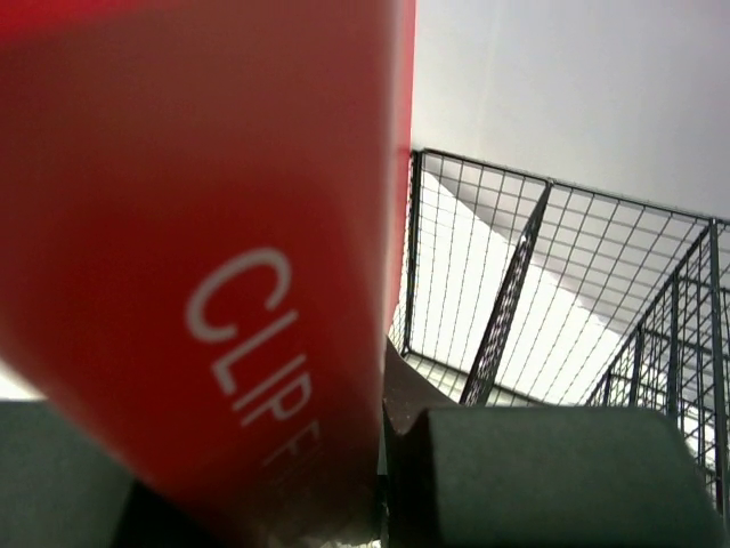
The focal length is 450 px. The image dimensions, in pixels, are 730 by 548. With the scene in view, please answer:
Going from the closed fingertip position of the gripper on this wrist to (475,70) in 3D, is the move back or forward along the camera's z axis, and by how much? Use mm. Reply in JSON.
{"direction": "forward", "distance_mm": 412}

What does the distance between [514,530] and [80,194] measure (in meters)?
0.03

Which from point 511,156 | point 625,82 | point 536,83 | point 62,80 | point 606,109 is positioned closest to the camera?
point 62,80

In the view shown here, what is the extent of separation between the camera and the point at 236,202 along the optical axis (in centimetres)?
2.1

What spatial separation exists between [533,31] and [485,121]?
130 millimetres

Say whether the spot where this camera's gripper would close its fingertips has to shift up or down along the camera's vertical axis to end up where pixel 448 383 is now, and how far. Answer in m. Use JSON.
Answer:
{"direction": "down", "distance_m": 0.089}

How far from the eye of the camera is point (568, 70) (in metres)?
0.44

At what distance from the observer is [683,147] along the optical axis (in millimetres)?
365

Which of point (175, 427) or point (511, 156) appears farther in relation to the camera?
point (511, 156)

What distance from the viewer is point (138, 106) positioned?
0.02m

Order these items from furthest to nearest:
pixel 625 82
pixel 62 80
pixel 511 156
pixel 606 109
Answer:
pixel 511 156 → pixel 606 109 → pixel 625 82 → pixel 62 80

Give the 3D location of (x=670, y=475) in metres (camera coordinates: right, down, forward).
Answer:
(0.022, 0.014, 0.032)

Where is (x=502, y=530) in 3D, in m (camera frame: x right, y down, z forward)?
(0.009, 0.016, 0.029)

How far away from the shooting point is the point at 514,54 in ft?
1.62

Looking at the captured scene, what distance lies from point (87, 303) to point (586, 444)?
0.108 ft

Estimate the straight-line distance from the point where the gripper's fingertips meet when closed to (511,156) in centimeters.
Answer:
48.0

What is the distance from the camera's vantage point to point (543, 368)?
45.8 cm

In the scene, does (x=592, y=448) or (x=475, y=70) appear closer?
(x=592, y=448)

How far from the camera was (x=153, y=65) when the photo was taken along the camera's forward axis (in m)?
0.02

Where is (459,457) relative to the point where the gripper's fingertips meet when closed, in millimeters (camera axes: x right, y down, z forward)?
(13, -4, -118)

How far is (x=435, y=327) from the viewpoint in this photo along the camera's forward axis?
501 mm

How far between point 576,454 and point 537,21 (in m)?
0.53

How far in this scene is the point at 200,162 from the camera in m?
0.02

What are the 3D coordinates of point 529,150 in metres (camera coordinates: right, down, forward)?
(0.194, -0.154, 0.523)

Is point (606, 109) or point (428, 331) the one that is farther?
point (428, 331)

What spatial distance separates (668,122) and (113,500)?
458 millimetres

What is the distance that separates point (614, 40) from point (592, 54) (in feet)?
0.08
